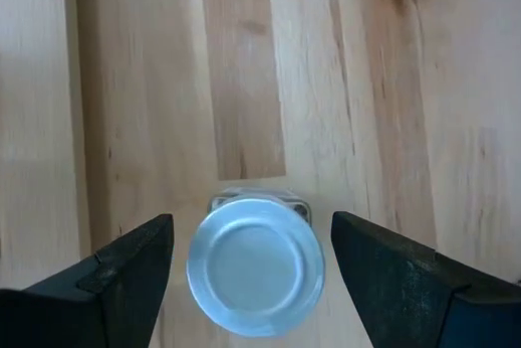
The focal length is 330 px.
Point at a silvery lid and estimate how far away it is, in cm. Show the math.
Location: (255, 278)
Edges: (186, 264), (324, 264)
Apparent span = 324 − 186 = 138 px
Real span ≈ 4.5 cm
Depth = focal length × real span ÷ apparent span = 330 × 4.5 ÷ 138 = 10.8 cm
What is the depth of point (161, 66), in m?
0.214
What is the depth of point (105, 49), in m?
0.218
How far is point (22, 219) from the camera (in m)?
0.177
